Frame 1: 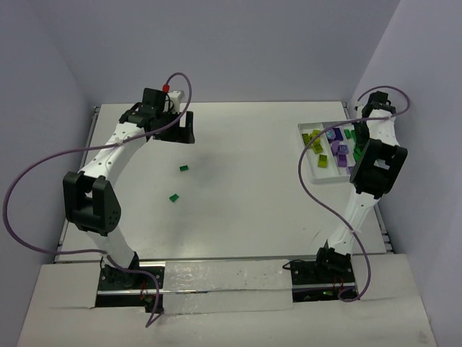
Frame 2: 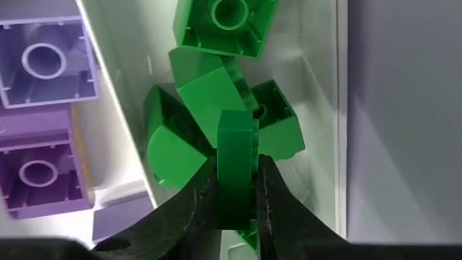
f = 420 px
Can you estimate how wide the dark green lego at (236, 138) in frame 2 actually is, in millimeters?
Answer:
11
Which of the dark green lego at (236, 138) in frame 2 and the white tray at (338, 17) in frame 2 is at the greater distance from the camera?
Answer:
white tray
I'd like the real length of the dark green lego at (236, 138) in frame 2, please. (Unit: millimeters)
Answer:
36
